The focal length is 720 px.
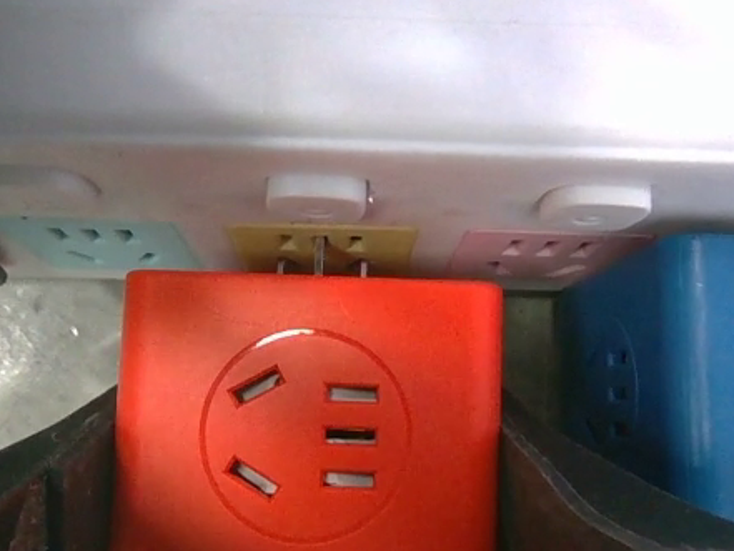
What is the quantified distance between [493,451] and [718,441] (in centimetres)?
3.2

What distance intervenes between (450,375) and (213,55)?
57mm

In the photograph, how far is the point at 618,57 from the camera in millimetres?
97

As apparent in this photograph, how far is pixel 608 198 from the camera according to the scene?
102mm

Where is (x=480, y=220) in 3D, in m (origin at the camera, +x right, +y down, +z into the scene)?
(0.018, -0.009, 0.115)

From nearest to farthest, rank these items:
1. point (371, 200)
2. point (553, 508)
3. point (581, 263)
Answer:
point (553, 508)
point (371, 200)
point (581, 263)

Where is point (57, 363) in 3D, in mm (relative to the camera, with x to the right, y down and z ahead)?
(-80, 23, 182)

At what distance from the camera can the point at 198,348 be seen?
10.8cm

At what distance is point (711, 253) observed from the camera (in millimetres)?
110

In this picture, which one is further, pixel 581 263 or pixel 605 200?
pixel 581 263

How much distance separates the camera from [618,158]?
3.77 inches

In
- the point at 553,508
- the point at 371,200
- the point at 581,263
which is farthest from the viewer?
the point at 581,263

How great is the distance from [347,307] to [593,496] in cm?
4.5

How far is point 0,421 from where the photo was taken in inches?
7.14

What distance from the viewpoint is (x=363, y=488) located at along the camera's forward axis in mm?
107

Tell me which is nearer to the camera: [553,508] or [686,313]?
[553,508]

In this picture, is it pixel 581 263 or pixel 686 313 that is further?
pixel 581 263

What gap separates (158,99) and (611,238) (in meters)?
0.075

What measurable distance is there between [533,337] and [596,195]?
79mm

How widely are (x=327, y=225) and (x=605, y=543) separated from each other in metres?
0.065

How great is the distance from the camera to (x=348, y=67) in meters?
0.095

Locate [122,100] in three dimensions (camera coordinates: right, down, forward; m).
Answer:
(-0.032, -0.023, 0.093)

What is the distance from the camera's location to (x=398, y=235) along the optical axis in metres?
0.120
